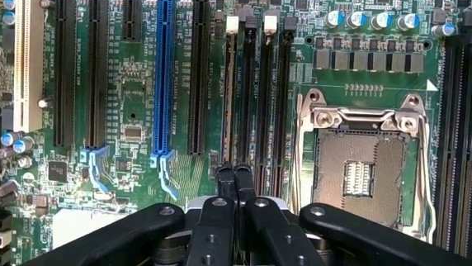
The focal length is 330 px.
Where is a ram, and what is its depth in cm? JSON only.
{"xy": [228, 100], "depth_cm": 18.8}
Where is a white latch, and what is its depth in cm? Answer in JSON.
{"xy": [231, 23], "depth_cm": 17.1}
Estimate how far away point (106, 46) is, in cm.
19.4
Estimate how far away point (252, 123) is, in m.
0.19
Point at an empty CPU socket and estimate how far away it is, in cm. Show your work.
Pixel: (361, 168)
Edges: (300, 158), (428, 164)
Size in the image = √((428 − 300)² + (164 − 158)²) = 128 px
Real size ≈ 7.1 cm
Depth = focal length × real size / size in the image = 330 × 7.1 / 128 = 18.3 cm
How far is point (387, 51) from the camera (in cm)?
18.4
